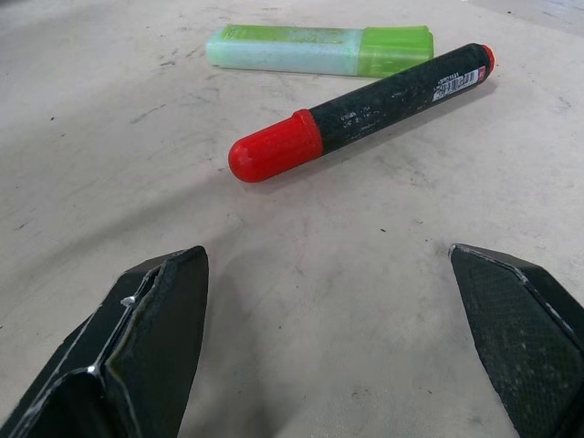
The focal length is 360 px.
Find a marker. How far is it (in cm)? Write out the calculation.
Position in the image: (315, 131)
Edge pixels: (353, 91), (371, 134)
Apparent size = √((371 − 353)² + (134 − 91)²) = 47 px
Real size ≈ 1.7 cm
Distance = focal length × real size / apparent size = 360 × 1.7 / 47 = 13.0 cm
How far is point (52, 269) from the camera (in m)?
0.107
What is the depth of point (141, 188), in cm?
12.7
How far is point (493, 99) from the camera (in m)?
0.150
